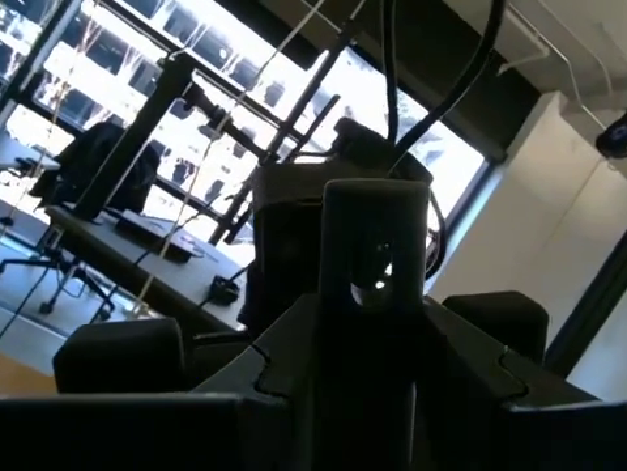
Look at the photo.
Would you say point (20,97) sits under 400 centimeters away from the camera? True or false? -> True.
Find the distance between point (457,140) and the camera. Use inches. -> Around 138.3 inches.
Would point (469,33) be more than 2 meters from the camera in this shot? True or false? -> True.
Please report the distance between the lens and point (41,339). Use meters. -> Around 2.173 meters.
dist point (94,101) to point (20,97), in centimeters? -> Around 50.1 centimeters.
